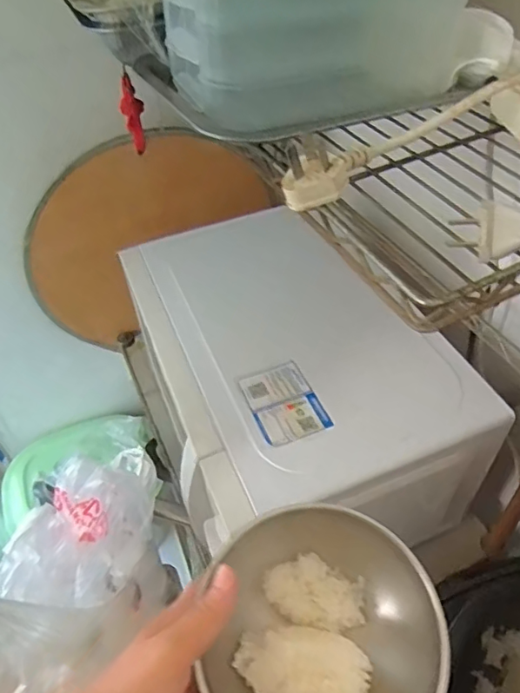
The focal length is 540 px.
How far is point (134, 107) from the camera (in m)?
0.715
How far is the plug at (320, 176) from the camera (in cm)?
30.7
